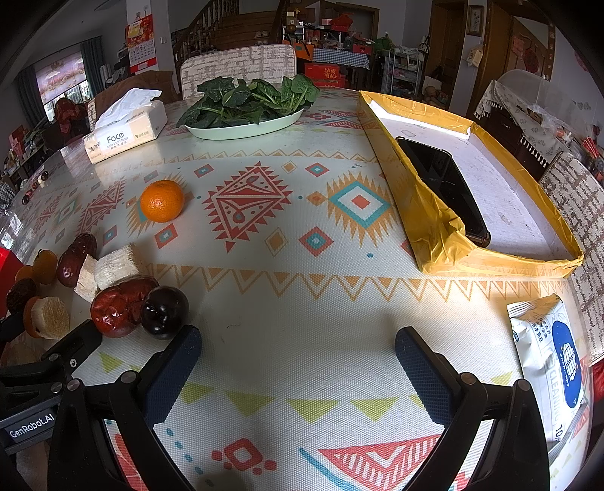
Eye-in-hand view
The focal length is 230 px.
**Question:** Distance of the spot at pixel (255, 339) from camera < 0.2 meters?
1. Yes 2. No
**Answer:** 1

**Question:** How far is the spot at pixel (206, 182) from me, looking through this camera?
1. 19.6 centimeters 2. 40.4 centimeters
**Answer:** 1

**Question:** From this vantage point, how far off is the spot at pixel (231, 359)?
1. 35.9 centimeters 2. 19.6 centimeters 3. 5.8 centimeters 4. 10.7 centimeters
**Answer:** 4

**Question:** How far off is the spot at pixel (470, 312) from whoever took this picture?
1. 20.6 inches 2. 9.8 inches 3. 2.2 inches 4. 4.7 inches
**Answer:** 4

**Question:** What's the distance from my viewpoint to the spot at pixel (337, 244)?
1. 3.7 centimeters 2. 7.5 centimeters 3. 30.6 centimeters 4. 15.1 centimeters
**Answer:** 4

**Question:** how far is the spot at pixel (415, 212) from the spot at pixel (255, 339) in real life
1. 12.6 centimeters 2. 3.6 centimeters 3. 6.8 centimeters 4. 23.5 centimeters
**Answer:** 1

